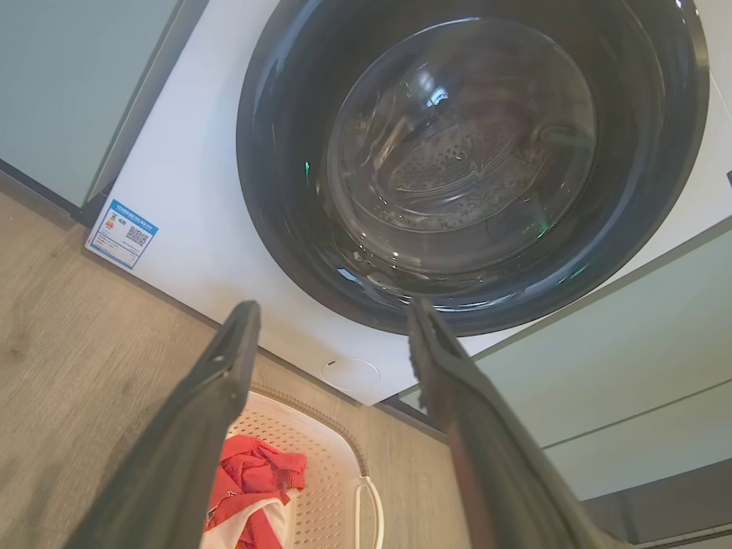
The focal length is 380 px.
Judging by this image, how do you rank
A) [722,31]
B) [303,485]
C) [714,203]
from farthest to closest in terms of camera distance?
1. [303,485]
2. [714,203]
3. [722,31]

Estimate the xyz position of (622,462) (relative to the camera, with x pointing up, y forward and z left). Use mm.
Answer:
(-492, 1007, -669)

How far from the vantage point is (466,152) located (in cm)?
44.3

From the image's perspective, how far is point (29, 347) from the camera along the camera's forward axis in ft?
1.45

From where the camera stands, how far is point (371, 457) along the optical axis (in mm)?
763

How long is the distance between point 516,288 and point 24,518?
2.038ft

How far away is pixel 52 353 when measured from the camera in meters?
0.46

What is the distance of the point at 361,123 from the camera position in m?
0.42

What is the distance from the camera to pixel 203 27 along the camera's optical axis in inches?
13.32

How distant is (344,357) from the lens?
676 millimetres

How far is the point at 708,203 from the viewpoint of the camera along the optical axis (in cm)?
46.3

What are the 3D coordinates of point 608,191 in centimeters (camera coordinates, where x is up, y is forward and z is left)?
(9.3, 42.8, -27.1)

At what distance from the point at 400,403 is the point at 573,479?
2.100 feet

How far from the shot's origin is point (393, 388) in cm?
73.9

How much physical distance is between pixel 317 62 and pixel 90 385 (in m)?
0.49

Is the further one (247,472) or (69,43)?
(247,472)

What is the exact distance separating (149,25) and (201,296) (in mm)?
378

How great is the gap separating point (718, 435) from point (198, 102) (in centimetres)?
125.7

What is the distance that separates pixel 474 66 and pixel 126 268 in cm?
55.3

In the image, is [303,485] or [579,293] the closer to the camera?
[579,293]

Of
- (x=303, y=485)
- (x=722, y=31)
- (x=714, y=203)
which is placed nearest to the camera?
(x=722, y=31)

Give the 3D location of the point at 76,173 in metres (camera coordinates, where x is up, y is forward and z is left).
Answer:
(0.133, 0.460, 0.381)

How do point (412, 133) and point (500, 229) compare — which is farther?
point (500, 229)
